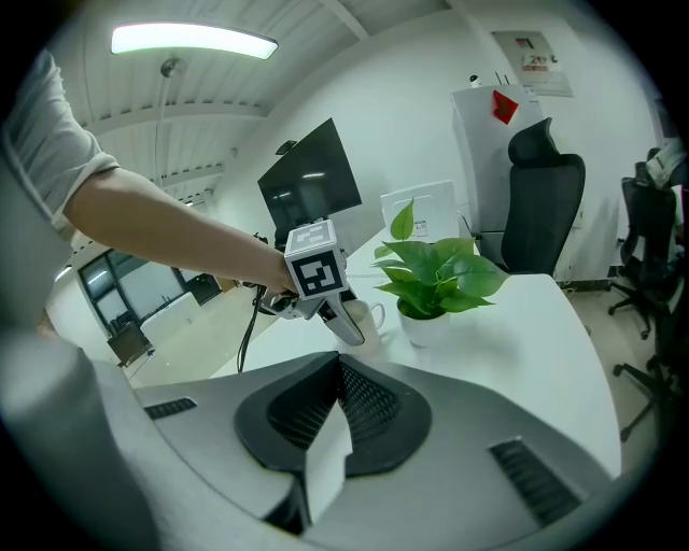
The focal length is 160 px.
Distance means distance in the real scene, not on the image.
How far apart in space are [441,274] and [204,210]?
5.097m

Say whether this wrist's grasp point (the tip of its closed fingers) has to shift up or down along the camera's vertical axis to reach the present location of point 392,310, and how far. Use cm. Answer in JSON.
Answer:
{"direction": "down", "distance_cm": 4.1}

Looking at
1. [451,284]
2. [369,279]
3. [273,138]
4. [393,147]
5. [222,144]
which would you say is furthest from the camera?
[222,144]

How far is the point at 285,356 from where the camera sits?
1.164 feet

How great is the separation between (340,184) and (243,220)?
266.3cm

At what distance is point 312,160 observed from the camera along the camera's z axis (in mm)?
1119

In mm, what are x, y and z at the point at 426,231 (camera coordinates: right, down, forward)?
(349, -167, 610)

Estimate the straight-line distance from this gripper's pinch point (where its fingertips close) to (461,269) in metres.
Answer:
0.186

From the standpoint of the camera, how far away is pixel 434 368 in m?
0.219

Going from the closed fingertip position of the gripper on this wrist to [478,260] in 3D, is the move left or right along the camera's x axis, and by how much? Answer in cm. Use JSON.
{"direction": "right", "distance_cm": 18.1}

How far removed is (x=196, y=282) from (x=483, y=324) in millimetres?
5010

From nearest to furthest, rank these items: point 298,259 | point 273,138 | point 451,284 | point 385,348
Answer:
point 298,259 → point 451,284 → point 385,348 → point 273,138

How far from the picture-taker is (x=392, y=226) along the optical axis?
0.909ft

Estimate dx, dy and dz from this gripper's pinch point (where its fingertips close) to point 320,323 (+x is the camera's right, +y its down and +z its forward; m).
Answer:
(-0.052, 0.087, 0.327)

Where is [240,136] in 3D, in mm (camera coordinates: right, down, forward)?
(-1657, -2241, 1919)

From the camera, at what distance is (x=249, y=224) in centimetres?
283.9

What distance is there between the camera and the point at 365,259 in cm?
74.1

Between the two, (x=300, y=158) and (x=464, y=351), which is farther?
(x=300, y=158)

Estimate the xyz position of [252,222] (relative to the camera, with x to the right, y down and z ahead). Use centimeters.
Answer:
(-166.8, -94.3, 273.5)

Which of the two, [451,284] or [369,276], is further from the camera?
[369,276]

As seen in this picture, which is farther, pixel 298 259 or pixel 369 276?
pixel 369 276

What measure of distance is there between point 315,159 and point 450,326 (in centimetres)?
135.2

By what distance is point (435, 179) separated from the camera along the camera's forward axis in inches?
43.70

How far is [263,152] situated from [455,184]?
2.432 metres

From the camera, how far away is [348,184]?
107.8 cm

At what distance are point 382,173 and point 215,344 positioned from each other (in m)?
2.917

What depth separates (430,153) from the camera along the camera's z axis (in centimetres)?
102.9
